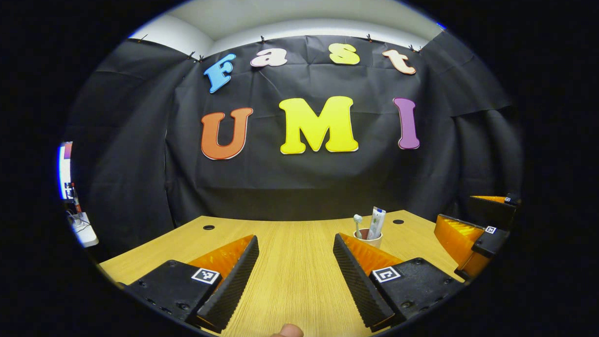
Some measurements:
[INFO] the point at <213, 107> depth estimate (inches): 27.9
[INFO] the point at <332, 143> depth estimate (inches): 27.2
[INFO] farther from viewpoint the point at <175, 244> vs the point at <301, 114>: point at <301, 114>
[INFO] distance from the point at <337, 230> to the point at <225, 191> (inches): 22.2
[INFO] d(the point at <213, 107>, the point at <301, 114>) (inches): 19.4
